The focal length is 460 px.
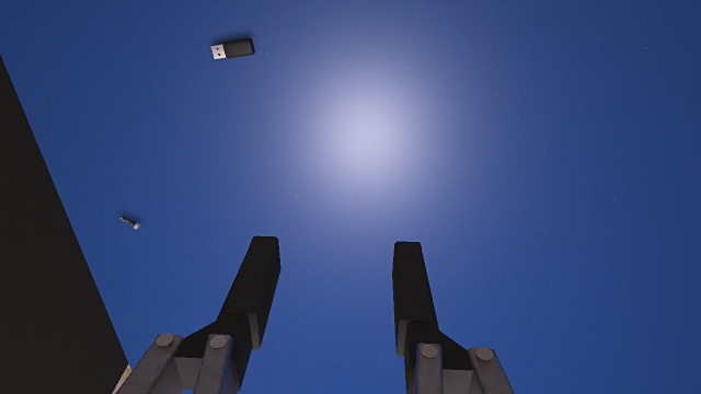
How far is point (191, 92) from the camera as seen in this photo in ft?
1.483

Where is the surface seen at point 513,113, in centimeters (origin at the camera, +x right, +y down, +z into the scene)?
(15.7, -8.1, 44.6)

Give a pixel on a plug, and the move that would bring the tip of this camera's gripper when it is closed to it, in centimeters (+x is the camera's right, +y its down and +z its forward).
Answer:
(233, 48), offset (-10.0, -15.7, 24.1)

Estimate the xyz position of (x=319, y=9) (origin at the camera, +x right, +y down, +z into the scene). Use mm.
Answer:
(-27, -165, 406)

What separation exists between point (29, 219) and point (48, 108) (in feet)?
1.631

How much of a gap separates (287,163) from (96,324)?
0.838m

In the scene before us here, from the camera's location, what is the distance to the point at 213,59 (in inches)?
17.09

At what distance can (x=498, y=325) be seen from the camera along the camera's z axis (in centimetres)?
59.3

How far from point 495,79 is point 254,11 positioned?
0.228 meters

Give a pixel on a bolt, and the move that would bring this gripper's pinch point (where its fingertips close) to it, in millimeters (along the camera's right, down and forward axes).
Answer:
(130, 222), offset (-247, 7, 353)

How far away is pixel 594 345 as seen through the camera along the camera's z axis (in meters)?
0.603

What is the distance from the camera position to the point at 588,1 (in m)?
0.391

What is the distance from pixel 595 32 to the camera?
1.324ft

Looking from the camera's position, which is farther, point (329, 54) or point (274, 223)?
point (274, 223)

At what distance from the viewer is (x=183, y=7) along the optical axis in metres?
0.411

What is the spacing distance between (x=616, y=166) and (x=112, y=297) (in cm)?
61.8

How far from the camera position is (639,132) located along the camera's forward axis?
44.9 centimetres

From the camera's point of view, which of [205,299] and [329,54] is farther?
[205,299]

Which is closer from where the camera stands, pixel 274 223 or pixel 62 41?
pixel 62 41
